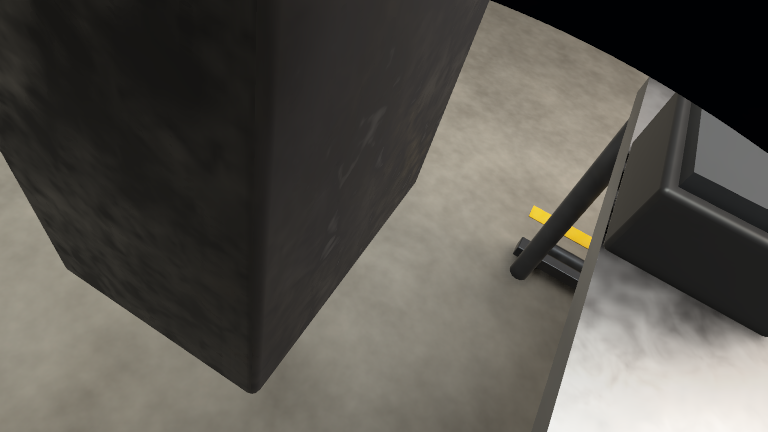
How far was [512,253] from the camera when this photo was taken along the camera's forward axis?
1771mm

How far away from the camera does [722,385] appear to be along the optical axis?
0.650 metres

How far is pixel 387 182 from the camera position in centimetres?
53.8

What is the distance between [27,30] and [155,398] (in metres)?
1.180

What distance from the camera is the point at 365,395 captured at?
133.6cm

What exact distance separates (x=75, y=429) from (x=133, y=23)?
1.266 m

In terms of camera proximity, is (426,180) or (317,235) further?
(426,180)

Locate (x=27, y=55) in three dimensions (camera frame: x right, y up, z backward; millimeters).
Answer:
(-202, 91, -272)

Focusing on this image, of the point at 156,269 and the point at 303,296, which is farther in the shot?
the point at 303,296

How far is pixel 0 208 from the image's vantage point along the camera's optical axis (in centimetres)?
143.7

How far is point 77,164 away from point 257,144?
19.2 cm

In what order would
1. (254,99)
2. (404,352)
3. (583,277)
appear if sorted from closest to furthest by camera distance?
1. (254,99)
2. (583,277)
3. (404,352)

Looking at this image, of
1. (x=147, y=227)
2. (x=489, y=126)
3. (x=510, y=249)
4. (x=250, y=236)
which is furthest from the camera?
(x=489, y=126)

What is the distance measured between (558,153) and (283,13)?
219.7cm

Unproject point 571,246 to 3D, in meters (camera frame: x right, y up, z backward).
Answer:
(0.728, -0.118, -1.858)

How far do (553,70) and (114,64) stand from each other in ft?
8.972

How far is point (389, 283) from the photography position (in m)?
1.575

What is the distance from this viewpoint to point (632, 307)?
0.699m

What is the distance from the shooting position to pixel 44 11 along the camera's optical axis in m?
0.235

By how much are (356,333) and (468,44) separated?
3.513 ft

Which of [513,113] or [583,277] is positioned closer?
[583,277]

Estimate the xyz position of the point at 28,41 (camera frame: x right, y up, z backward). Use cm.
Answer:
(-19.4, 9.5, -26.1)

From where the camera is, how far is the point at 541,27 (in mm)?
2927
